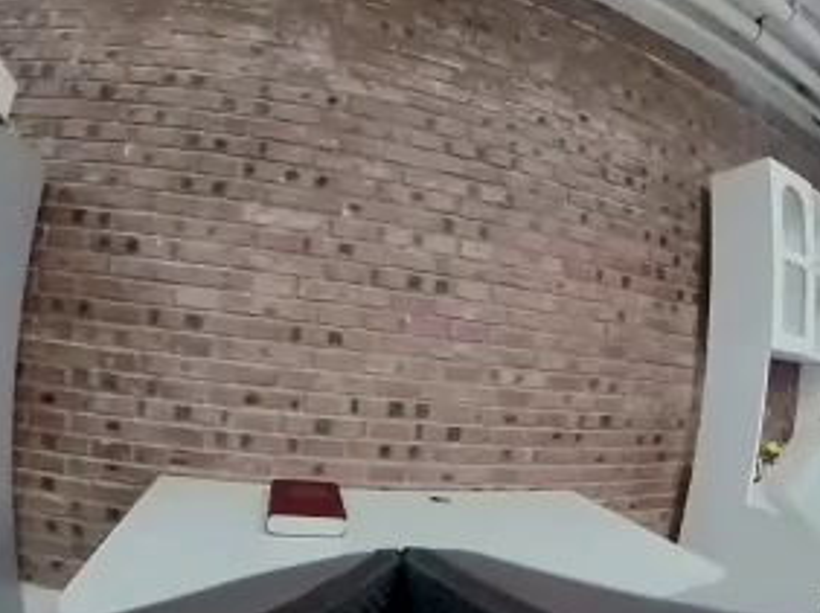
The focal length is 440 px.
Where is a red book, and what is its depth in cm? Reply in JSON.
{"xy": [306, 509], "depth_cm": 86.7}
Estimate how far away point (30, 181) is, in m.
0.811
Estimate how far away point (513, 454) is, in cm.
129.6
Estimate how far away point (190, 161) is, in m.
1.038
